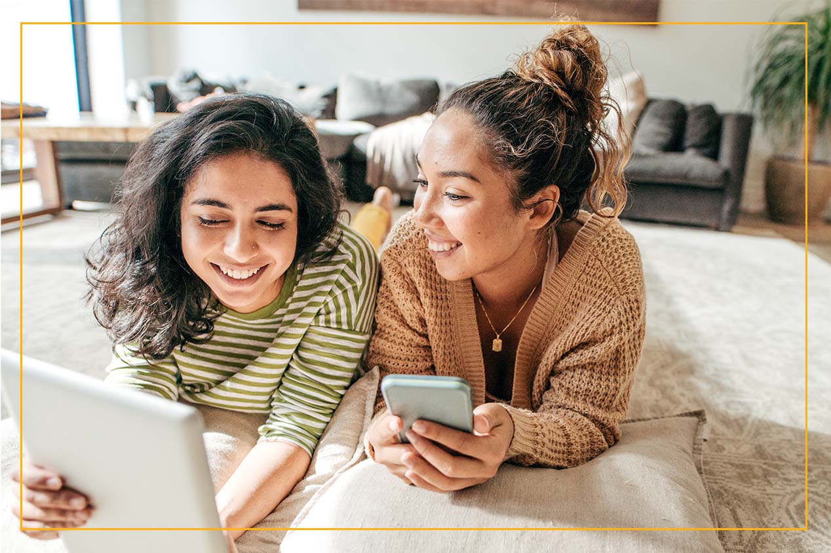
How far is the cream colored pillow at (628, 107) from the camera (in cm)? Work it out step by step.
Endpoints: (633, 70), (630, 134)
Actual span ≈ 34.8 cm
Span in pixels = sqrt((633 - 630)^2 + (134 - 70)^2) = 64 px
Focal length ≈ 670 px
Depth = focal length * actual span / span in pixels = 670 * 34.8 / 64 = 364.3 cm
